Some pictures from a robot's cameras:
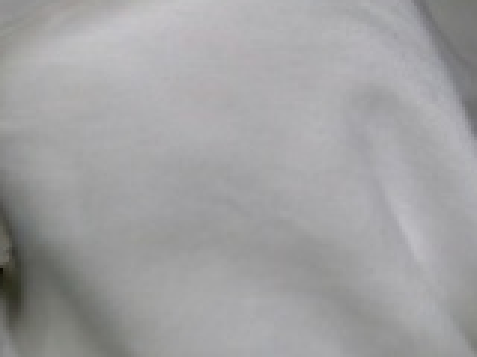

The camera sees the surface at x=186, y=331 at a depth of 8 centimeters.
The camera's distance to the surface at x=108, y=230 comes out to 8 centimeters.
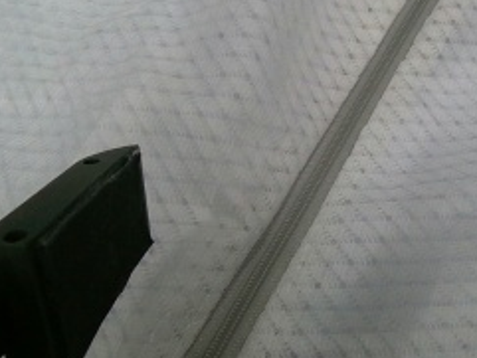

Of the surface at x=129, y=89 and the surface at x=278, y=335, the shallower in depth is the surface at x=278, y=335.
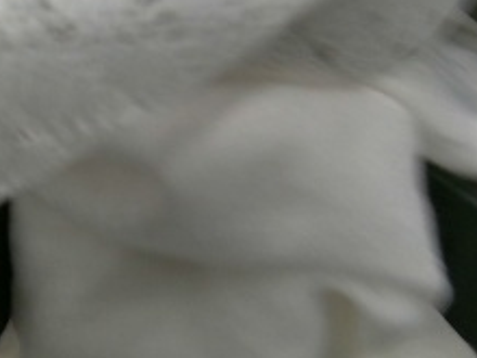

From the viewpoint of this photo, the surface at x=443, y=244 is 9 centimeters away.
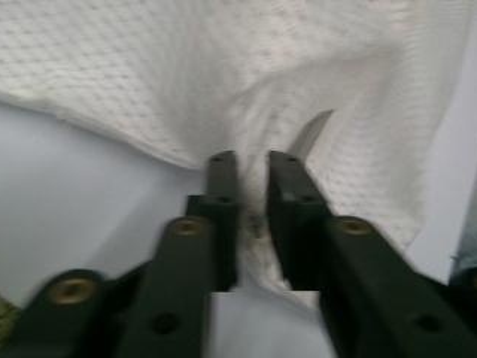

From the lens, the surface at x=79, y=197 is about 14 centimeters away.
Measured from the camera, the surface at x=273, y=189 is 10 centimeters away.
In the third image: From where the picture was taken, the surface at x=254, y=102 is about 7 centimeters away.
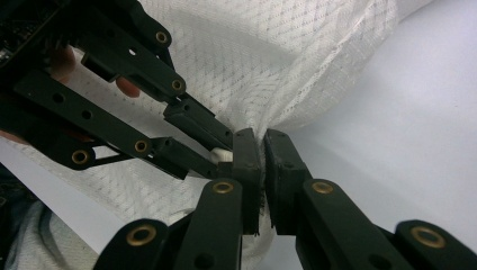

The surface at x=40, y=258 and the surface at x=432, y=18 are 37 centimeters apart.
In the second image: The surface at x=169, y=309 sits 13 centimeters from the camera.
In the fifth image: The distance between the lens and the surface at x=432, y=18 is 17 centimeters.
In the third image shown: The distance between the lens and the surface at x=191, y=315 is 8 centimeters.
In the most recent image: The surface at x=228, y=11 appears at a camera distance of 15 centimeters.
